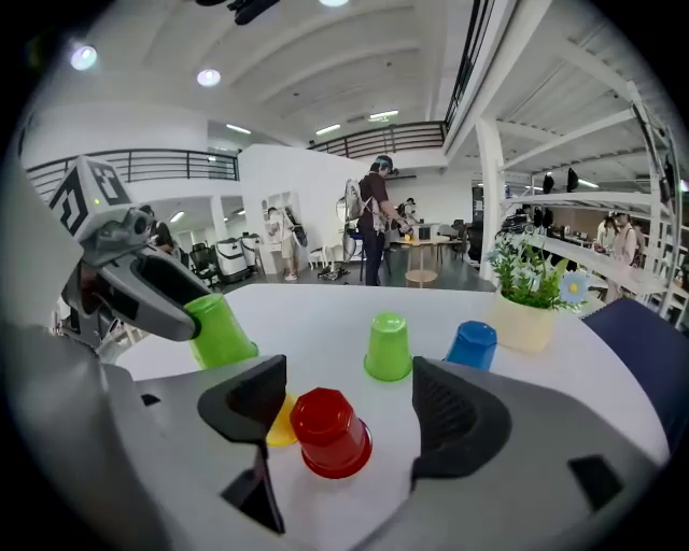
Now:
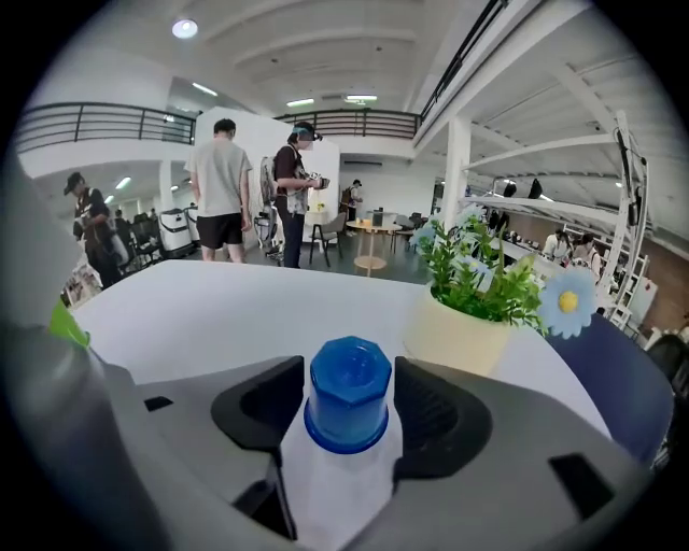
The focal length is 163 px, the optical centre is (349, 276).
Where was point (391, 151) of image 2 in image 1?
[423, 162]
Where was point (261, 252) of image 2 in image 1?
[312, 273]
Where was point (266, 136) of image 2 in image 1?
[302, 166]
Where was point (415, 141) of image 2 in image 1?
[444, 148]
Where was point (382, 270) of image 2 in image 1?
[433, 282]
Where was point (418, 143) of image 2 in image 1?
[448, 150]
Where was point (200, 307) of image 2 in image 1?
[311, 321]
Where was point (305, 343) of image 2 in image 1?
[414, 340]
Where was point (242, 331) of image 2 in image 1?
[361, 336]
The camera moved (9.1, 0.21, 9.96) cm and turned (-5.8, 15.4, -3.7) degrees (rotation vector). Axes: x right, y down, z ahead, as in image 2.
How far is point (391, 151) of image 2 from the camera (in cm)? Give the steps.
Match in image 1: (423, 162)
Lens distortion: too large to triangulate
Depth ~ 386.7 cm
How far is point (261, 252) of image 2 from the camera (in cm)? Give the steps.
Match in image 1: (312, 273)
Lens distortion: too large to triangulate
Depth ~ 317.9 cm
